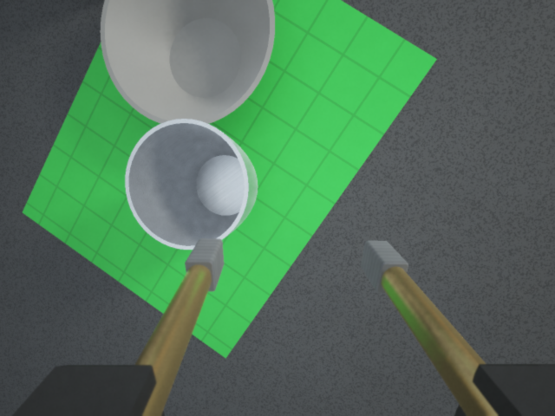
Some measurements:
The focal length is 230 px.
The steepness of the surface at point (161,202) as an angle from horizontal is 84 degrees.
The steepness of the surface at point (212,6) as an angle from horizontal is 47 degrees.
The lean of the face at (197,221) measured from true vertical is 11 degrees.
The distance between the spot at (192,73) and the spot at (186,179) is 11.8 cm.
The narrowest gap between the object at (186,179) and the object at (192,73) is 1.0 cm.
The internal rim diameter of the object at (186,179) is 9.1 cm.
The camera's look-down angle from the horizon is 81 degrees.
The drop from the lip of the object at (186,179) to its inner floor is 8.5 cm.
